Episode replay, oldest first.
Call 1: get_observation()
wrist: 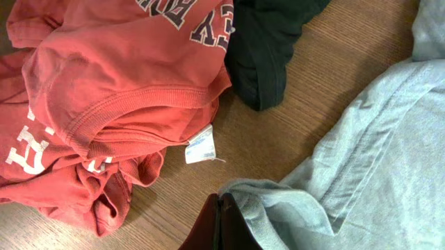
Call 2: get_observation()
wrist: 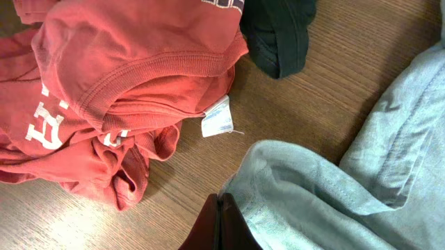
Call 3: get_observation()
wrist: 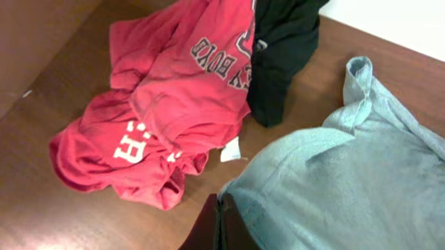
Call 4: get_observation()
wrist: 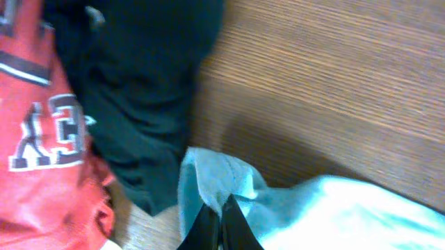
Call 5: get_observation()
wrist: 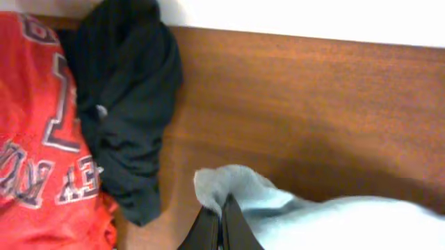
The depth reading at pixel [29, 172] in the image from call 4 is 13.5 centimeters.
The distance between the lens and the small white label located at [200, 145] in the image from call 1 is 23.4 centimeters.
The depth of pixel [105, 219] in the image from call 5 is 25.0 centimeters.
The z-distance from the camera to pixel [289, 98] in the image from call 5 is 26.8 centimeters.
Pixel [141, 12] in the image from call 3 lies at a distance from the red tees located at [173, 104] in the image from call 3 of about 28.1 centimeters.
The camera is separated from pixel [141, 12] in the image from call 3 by 47.4 centimeters.
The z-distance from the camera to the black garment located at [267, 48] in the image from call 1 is 21.6 centimeters.
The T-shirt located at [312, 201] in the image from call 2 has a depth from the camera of 19.0 centimeters.
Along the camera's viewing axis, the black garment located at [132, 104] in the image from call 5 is 25.6 centimeters out.
